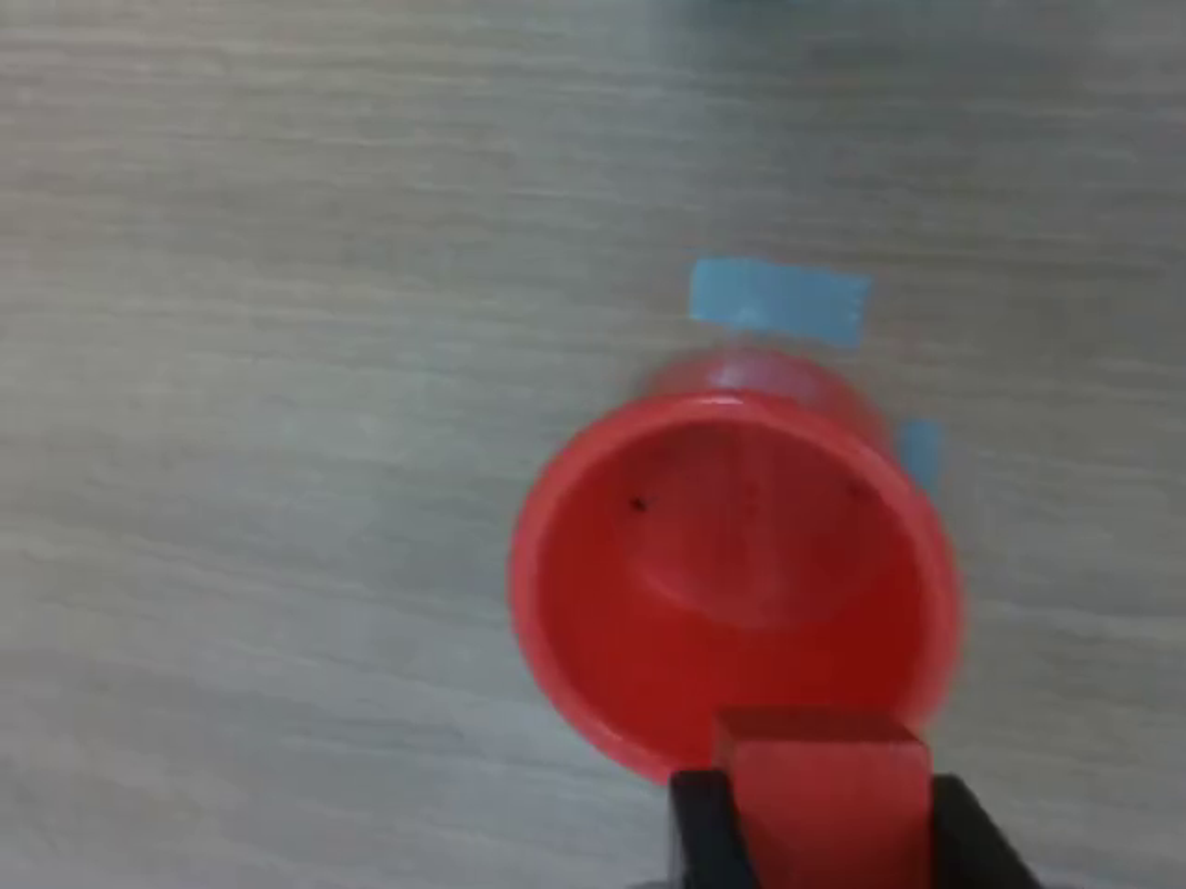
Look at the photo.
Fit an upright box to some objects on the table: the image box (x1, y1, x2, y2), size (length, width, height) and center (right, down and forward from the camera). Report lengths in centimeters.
red cup: [510, 348, 962, 782], [9.1, 8.6, 7.6], [3.5, 2.0, 27.2] cm

